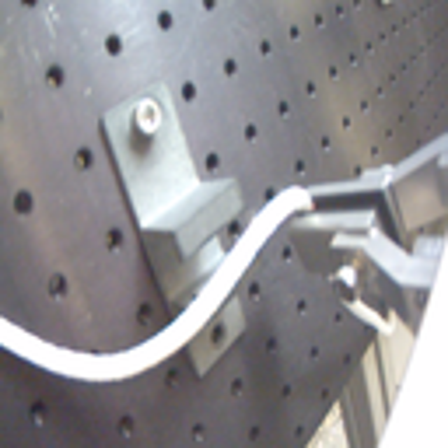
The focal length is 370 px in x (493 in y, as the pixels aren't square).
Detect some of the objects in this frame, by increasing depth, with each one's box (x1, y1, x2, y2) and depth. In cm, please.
gray metal bracket: [102, 84, 245, 374]; 12.3 cm
silver metal screw: [133, 98, 161, 136]; 13.0 cm

